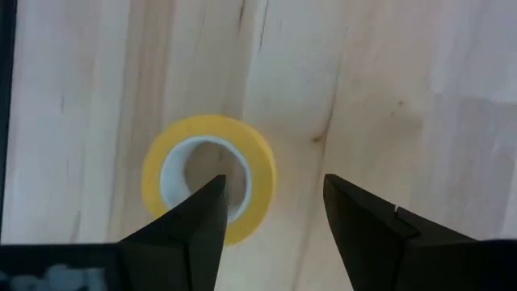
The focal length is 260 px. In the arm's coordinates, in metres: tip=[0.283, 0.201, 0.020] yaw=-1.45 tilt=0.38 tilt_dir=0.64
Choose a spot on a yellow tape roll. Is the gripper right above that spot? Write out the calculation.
Yellow tape roll: pixel (262, 176)
Going straight down, the gripper lands at: (288, 178)
Offset right in the picture ~ -0.010 m
Offset up in the picture ~ 0.004 m
Picture right, in the arm's axes = (cos(yaw), sin(yaw)) = (cos(-1.45), sin(-1.45)) = (0.121, -0.993)
Picture up, in the arm's axes = (-sin(yaw), cos(yaw)) = (0.993, 0.121)
Move = offset right * picture right + offset up * picture up = -0.010 * (0.121, -0.993) + 0.004 * (0.993, 0.121) = (0.003, 0.010) m
Goal = tip + move = (0.283, 0.201) + (0.003, 0.010) = (0.286, 0.211) m
Length of the move = sqrt(0.003**2 + 0.010**2) = 0.010 m
Lined up (within 0.02 m)? 0.010 < 0.02, so yes
